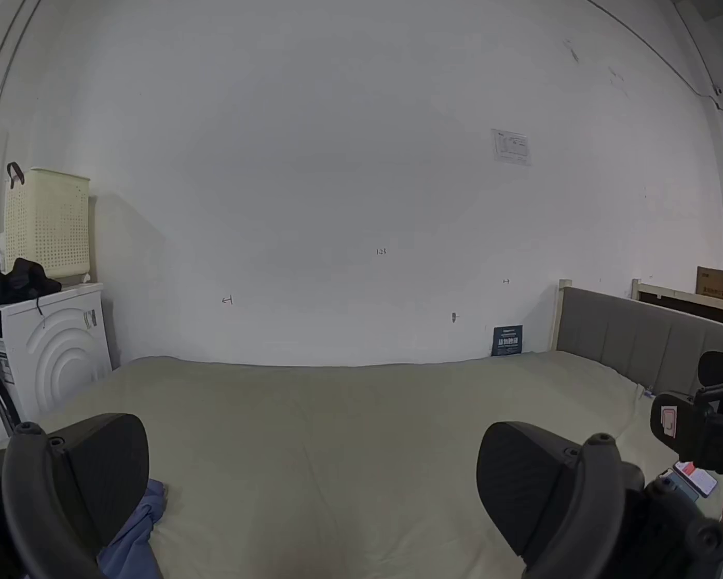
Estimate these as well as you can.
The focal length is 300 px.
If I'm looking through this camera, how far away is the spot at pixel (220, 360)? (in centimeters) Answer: 119.2
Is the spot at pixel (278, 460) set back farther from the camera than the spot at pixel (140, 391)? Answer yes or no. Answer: no
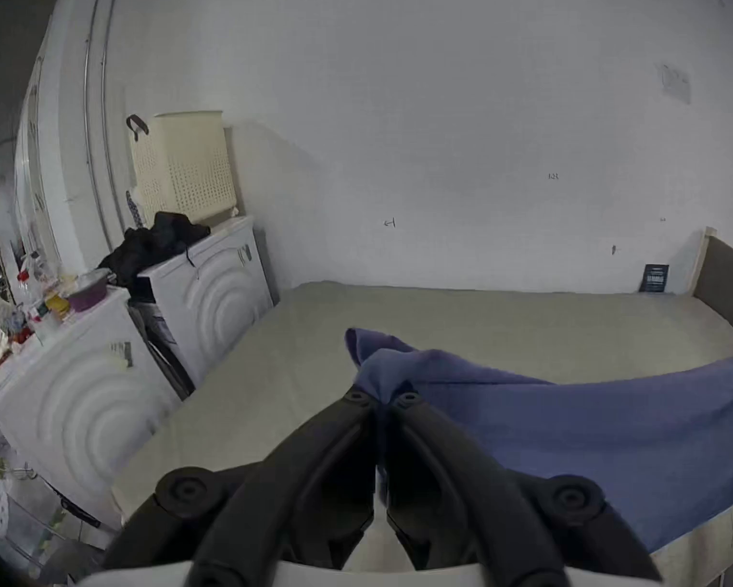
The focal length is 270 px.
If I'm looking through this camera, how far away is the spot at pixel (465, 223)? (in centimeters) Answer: 99.6
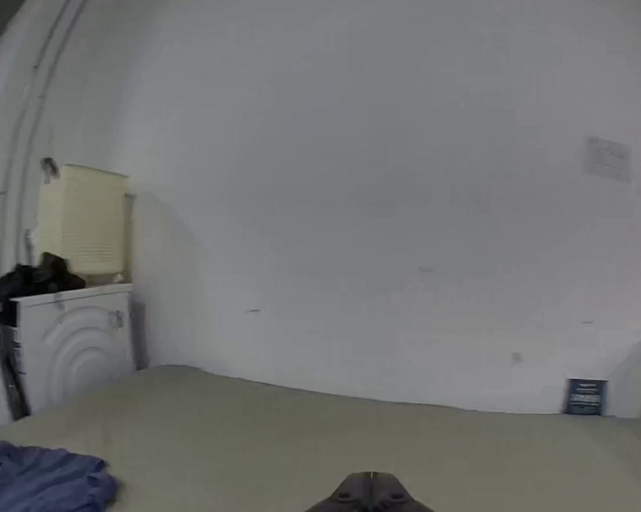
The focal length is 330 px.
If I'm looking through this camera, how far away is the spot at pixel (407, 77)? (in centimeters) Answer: 115.7
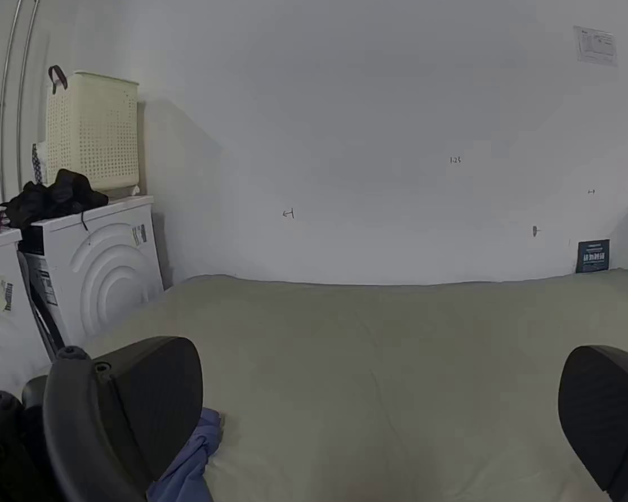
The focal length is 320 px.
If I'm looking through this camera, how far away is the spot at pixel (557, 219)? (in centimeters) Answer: 102.5
